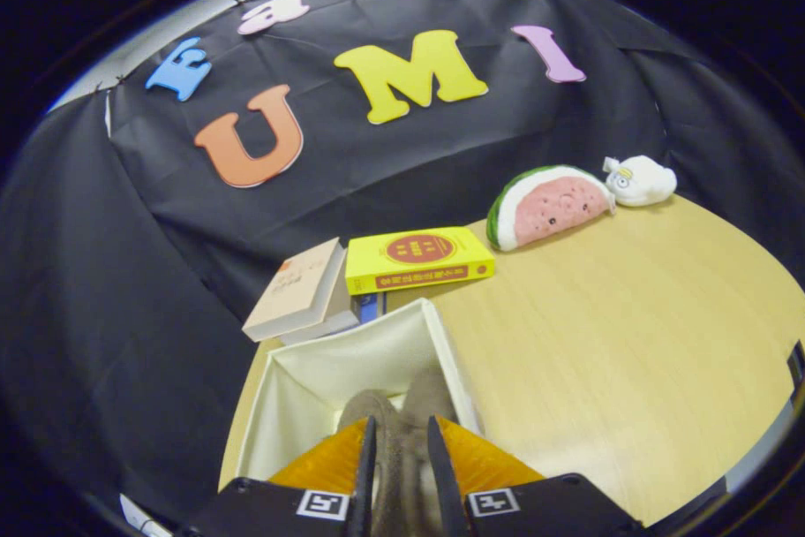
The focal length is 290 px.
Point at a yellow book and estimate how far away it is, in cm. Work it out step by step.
Pixel: (430, 256)
Opposite edges: (346, 267), (487, 249)
Size in pixels = sqrt((487 - 346)^2 + (267 - 249)^2) = 142 px
True size: about 26.5 cm
Depth = focal length * true size / size in pixels = 290 * 26.5 / 142 = 54.1 cm
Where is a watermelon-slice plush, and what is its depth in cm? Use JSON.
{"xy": [555, 196], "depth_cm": 48.0}
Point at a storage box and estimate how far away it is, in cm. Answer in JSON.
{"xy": [340, 364], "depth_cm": 29.9}
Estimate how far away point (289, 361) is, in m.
0.294
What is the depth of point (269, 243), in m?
0.793
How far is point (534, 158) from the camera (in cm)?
70.4
